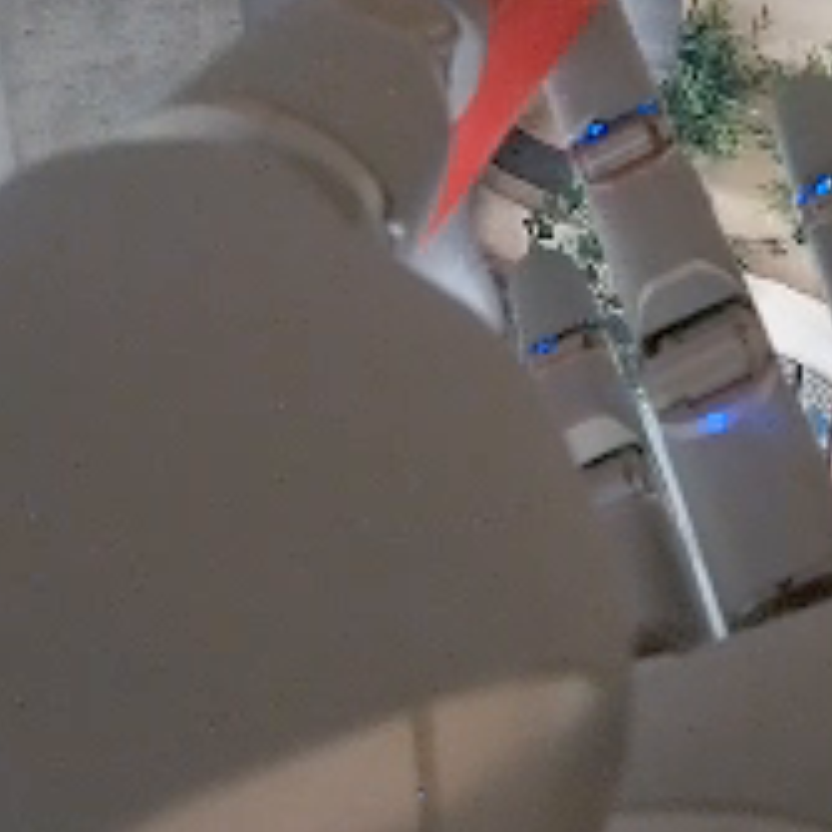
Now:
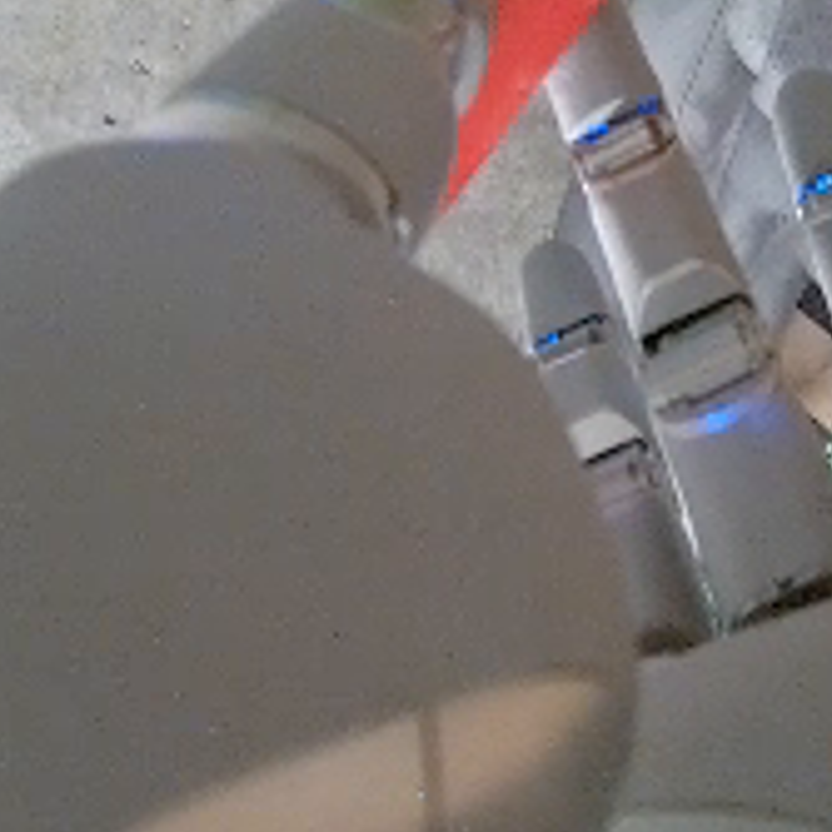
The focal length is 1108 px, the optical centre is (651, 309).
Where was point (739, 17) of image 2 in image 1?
out of view
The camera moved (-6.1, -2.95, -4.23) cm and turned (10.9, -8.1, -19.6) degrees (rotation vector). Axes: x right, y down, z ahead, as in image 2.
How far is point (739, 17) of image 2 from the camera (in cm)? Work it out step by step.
Match in image 1: out of view, so can't triangulate
Depth ≈ 91.9 cm
